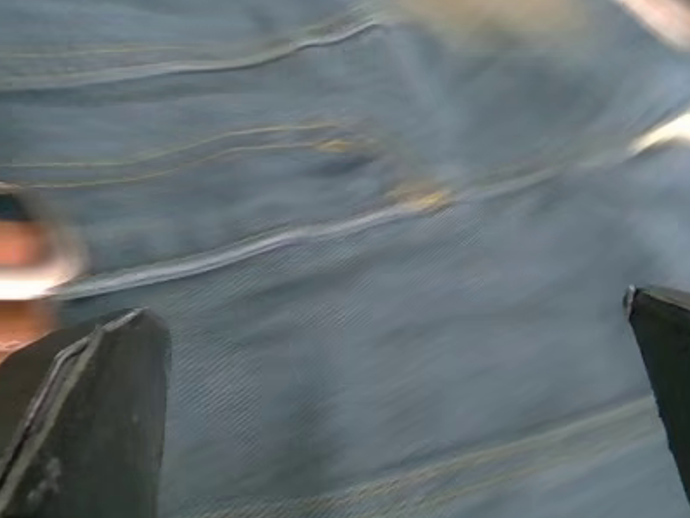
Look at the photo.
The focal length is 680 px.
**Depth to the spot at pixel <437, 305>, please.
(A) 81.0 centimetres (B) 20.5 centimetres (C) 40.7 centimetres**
(B)

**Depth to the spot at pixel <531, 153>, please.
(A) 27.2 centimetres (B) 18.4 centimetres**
(A)

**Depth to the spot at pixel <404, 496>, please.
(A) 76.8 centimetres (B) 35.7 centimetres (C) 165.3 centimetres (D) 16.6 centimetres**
(D)

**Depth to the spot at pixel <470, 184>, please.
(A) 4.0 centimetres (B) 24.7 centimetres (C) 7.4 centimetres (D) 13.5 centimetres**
(B)

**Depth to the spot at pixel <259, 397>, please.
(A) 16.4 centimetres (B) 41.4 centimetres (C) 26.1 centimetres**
(A)

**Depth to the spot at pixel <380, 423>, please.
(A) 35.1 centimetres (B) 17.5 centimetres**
(B)

